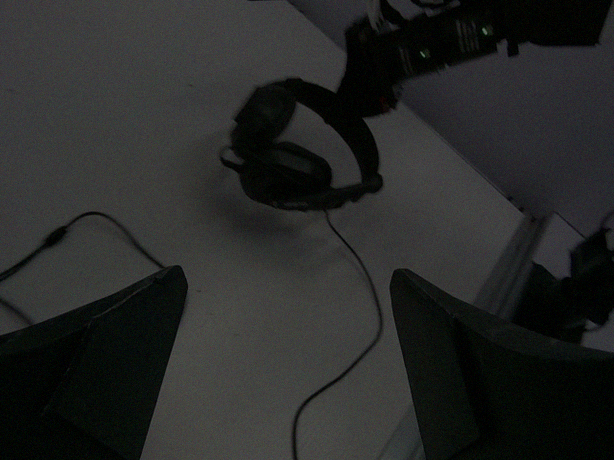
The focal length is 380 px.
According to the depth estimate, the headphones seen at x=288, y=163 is 358 mm from the camera.
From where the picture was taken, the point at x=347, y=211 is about 509 mm away.
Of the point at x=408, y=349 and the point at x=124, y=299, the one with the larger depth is the point at x=408, y=349.
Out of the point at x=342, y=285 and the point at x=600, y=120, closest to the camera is the point at x=342, y=285.
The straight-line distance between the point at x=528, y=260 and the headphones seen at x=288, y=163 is 474 mm.
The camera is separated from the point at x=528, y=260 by 612 mm.
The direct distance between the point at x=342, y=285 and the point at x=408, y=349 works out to 309 mm.
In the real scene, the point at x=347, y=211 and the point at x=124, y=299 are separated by 422 mm, point to point.
